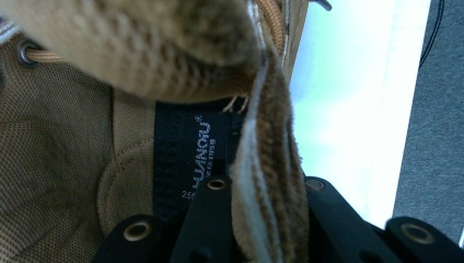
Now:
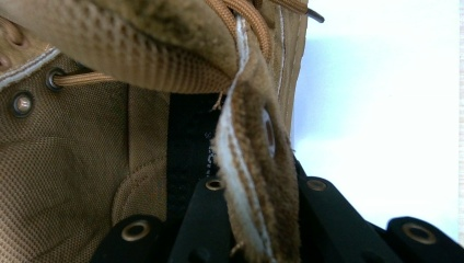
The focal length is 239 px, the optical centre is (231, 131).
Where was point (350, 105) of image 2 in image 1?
out of view
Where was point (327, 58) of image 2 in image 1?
out of view
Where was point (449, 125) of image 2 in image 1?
[378, 11]
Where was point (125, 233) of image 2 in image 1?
on the gripper
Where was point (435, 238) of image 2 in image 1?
on the gripper
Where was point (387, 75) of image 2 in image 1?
out of view
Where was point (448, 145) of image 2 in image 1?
[373, 46]
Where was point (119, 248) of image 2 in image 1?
on the gripper
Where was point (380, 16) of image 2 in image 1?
out of view
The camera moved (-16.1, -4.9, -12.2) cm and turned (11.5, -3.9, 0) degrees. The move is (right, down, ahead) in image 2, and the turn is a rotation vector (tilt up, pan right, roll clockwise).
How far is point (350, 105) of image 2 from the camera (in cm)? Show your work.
In image 1: out of view, so can't triangulate
Depth ≈ 34.1 cm
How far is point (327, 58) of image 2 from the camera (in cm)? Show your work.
In image 1: out of view, so can't triangulate
Depth ≈ 34.4 cm
